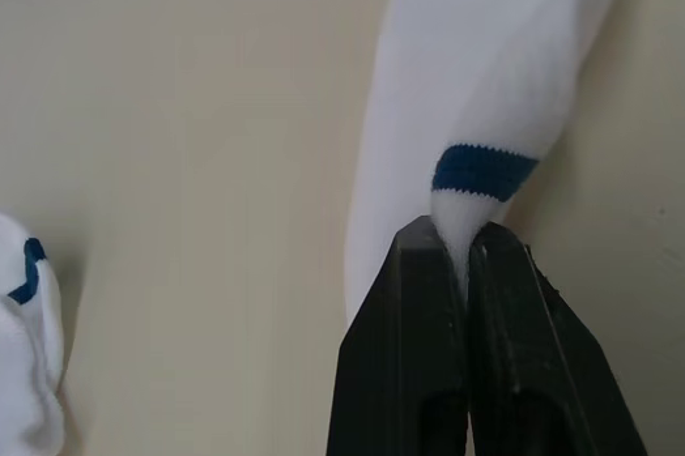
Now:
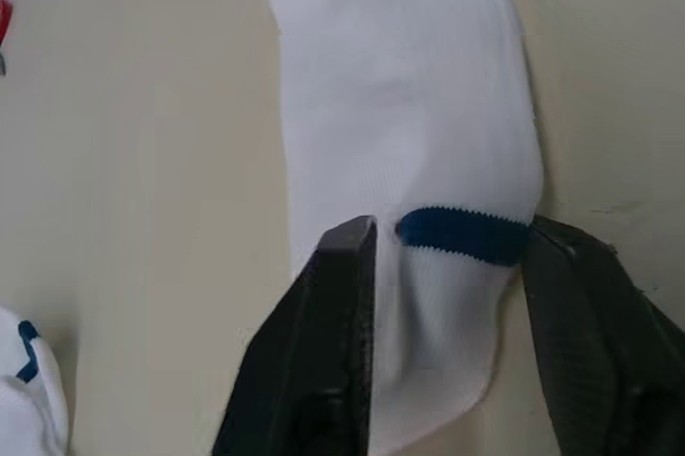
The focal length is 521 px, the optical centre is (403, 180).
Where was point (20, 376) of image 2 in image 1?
[14, 296]
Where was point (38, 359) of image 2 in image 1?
[41, 283]
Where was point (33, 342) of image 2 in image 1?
[38, 264]
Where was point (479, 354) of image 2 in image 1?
hidden
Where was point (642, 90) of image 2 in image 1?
out of view
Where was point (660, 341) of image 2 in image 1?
on the gripper
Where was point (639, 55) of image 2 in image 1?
out of view
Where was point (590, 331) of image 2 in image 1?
on the gripper
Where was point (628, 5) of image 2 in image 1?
out of view
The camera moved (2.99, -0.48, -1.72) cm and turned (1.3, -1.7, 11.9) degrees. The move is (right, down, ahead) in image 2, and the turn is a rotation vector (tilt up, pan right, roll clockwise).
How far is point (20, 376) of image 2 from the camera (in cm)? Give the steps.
Match in image 1: (14, 296)
Lens distortion: too large to triangulate
Estimated depth ≈ 18.6 cm
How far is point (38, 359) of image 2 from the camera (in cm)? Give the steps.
Match in image 1: (41, 283)
Lens distortion: too large to triangulate
Estimated depth ≈ 18.0 cm
